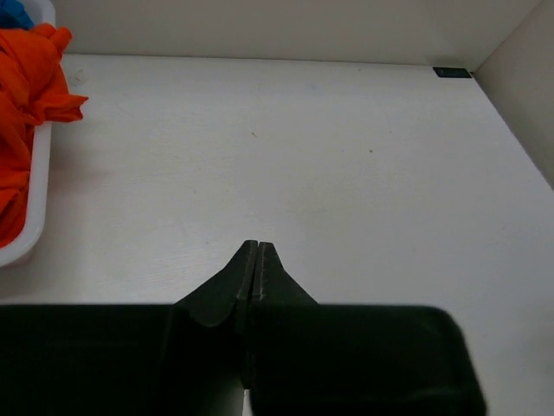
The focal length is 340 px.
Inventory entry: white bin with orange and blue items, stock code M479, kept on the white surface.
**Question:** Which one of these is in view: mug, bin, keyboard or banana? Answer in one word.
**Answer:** Bin

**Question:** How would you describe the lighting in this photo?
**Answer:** The lighting is rather dim and soft, with no harsh shadows.

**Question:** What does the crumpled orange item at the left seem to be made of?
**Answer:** Soft fabric

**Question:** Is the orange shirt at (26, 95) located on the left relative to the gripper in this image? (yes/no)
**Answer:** Yes

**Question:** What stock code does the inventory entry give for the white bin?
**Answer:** The stock code for the white bin is M479.

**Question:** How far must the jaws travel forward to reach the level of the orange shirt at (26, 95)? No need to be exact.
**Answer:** Approximately 184 millimeters

